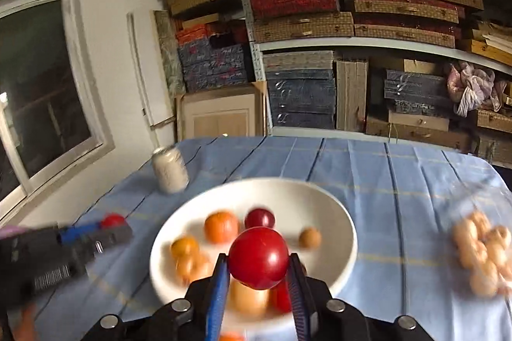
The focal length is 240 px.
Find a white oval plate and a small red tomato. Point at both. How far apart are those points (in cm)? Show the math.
White oval plate: at (298, 204), depth ≈ 35.4 cm
Small red tomato: at (259, 252), depth ≈ 10.5 cm
Gap across the image ≈ 6.4 cm
Depth gap = 35.4 − 10.5 = 24.9 cm
Distance = √(gap across the image² + depth gap²) = √(6.4² + 24.9²) = 25.7 cm
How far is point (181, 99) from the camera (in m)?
1.478
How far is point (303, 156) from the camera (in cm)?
53.2
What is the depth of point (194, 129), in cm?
150.2
